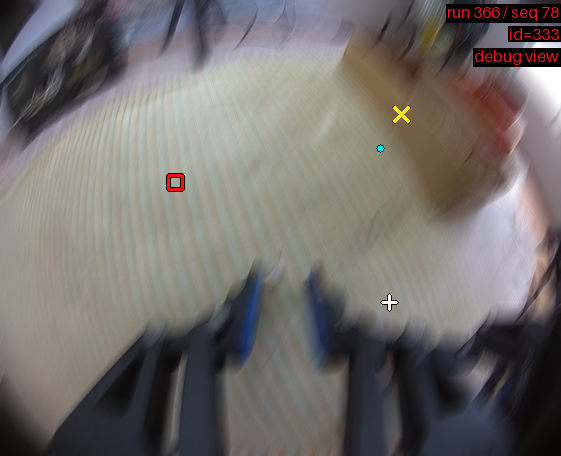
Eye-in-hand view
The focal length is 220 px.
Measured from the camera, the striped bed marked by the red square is 0.144 m away.
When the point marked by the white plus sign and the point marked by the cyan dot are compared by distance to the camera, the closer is the point marked by the white plus sign.
